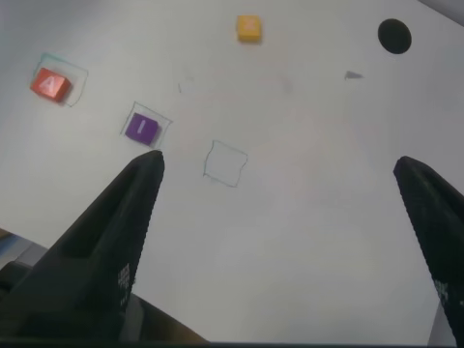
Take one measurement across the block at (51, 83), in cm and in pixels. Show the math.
Real size ≈ 3.0 cm
Edge pixels: (45, 96), (56, 74)
Apparent size = √((56 − 45)² + (96 − 74)²) = 25 px
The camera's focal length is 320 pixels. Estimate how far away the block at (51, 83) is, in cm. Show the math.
Distance = focal length × real size / apparent size = 320 × 3.0 / 25 = 38.4 cm
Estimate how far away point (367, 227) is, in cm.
44.0
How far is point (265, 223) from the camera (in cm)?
41.4
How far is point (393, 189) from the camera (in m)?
0.46
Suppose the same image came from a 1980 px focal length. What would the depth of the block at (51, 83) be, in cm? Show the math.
Distance = focal length × real size / apparent size = 1980 × 3.0 / 25 = 237.6 cm
